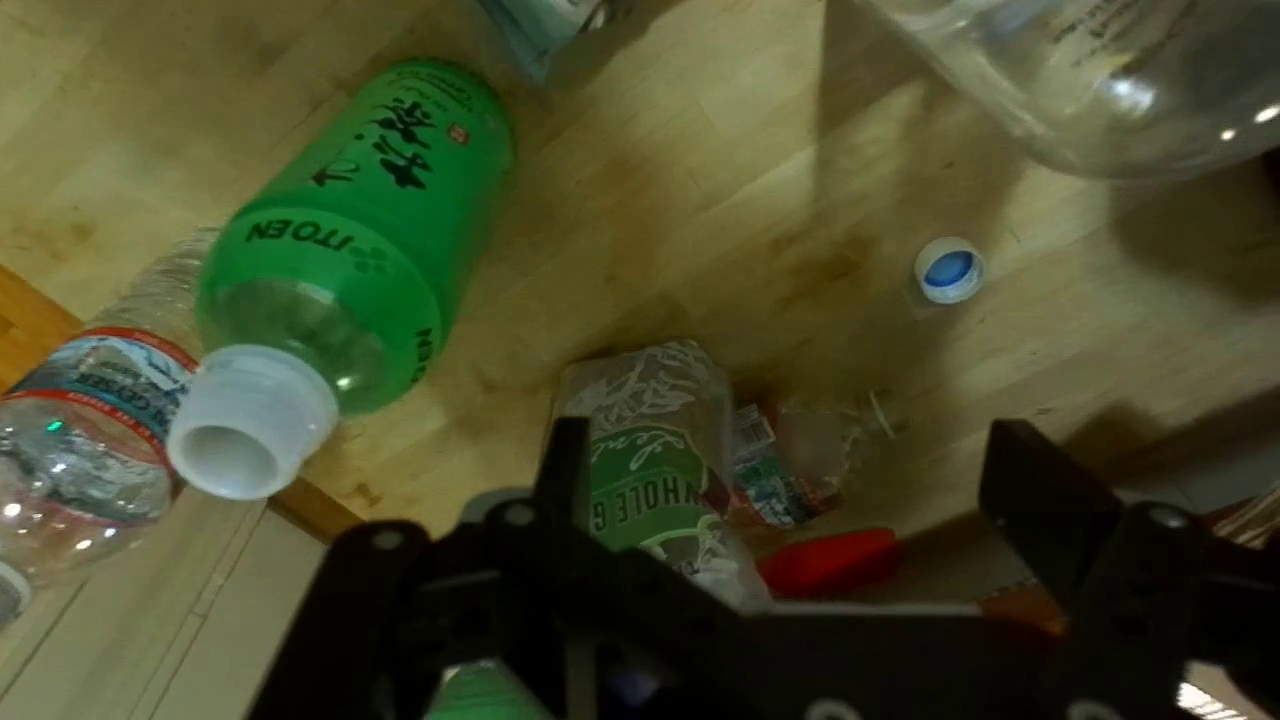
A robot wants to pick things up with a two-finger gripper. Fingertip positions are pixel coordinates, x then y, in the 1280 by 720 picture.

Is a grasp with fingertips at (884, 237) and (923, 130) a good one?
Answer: No

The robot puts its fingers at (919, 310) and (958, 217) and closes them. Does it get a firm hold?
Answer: Yes

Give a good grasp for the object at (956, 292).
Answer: [[942, 309], [955, 220]]

